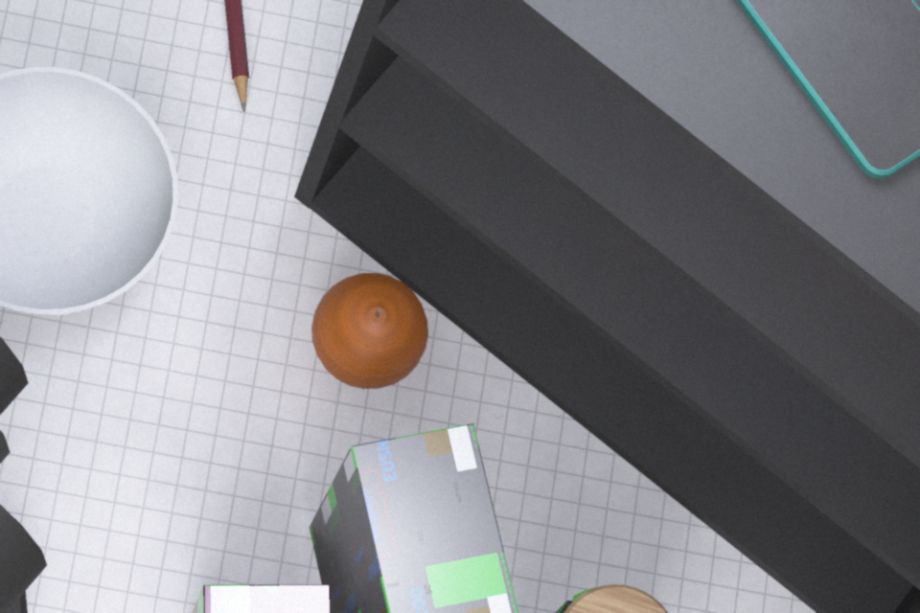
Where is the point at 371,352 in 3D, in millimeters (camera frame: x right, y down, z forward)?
(-51, 27, 1860)

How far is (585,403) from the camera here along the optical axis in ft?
6.301

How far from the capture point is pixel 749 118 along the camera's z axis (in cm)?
153.2

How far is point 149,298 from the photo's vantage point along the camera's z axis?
1.908m

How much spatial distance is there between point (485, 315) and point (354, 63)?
256 mm

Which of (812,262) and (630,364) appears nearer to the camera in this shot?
(812,262)

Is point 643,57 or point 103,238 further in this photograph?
point 103,238

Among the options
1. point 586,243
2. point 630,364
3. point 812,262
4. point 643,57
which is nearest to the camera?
point 643,57

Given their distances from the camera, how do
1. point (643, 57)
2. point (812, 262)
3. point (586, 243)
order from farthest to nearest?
point (586, 243)
point (812, 262)
point (643, 57)

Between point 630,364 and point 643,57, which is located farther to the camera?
point 630,364

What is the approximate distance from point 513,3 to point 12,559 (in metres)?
0.417

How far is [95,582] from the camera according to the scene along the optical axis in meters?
1.853

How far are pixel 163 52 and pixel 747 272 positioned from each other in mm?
462

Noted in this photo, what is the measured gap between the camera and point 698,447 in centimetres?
192.4

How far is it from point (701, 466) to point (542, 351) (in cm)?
11.7

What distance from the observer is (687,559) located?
1.915m

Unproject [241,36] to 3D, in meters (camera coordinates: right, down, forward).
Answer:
(-0.133, -0.164, 1.955)

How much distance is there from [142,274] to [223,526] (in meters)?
0.154

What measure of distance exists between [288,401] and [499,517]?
5.59 inches

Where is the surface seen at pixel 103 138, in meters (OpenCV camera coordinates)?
(-0.212, -0.100, 1.914)

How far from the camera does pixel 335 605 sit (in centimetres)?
183.8

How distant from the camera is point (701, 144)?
1.527 meters

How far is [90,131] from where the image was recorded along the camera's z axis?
191.4 cm
